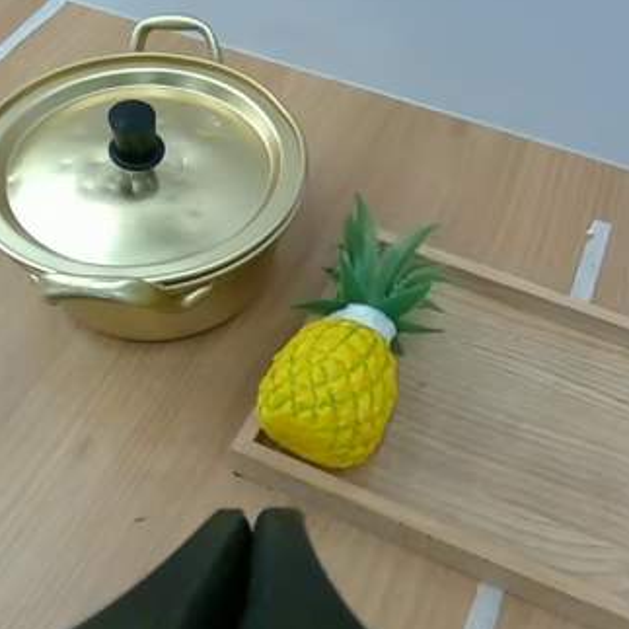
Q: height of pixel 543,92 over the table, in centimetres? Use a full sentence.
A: Measured up from the table, pixel 543,92 is at 3.7 cm.
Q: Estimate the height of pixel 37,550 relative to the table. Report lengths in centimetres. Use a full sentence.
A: Measured up from the table, pixel 37,550 is at 0.0 cm.
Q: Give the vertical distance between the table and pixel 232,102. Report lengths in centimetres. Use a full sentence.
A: Relative to the table, the height of pixel 232,102 is 7.1 cm.
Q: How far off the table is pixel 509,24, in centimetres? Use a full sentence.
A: Relative to the table, the height of pixel 509,24 is 7.7 cm.
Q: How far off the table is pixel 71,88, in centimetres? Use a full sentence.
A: Pixel 71,88 is 7.7 cm above the table.
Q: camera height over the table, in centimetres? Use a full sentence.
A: The lens's height over the table is 34.0 cm.
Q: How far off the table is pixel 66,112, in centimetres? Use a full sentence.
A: Measured up from the table, pixel 66,112 is at 7.4 cm.
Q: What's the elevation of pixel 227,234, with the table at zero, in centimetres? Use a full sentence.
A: Relative to the table, the height of pixel 227,234 is 7.2 cm.
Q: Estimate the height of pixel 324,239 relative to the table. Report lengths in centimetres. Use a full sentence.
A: Pixel 324,239 is 0.0 cm above the table.
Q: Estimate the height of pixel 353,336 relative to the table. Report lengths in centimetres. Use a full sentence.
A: Measured up from the table, pixel 353,336 is at 6.3 cm.
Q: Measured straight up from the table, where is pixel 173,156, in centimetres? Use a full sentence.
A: Measured up from the table, pixel 173,156 is at 7.6 cm.
